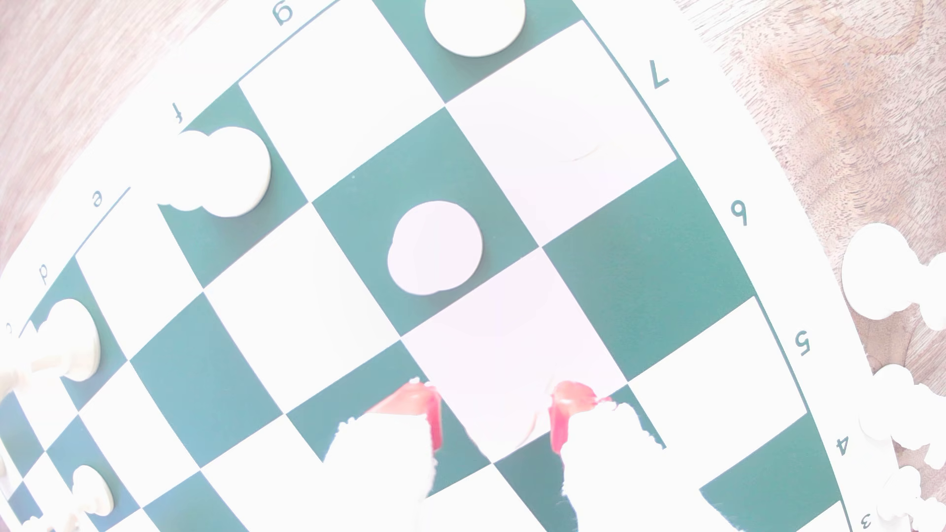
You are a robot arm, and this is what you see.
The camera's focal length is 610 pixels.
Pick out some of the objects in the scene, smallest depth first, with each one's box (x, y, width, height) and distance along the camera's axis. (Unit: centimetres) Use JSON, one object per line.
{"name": "white chess piece", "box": [150, 127, 121, 90], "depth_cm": 12.0}
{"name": "white chess piece", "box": [842, 223, 104, 108], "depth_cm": 12.4}
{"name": "white chess piece", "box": [859, 364, 87, 105], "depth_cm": 12.4}
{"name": "white chess piece", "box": [0, 299, 101, 99], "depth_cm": 12.9}
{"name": "white chess piece", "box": [387, 201, 96, 94], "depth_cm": 13.1}
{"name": "green and white chessboard", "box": [0, 0, 907, 532], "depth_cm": 13.3}
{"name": "white chess piece", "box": [23, 465, 91, 67], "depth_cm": 14.4}

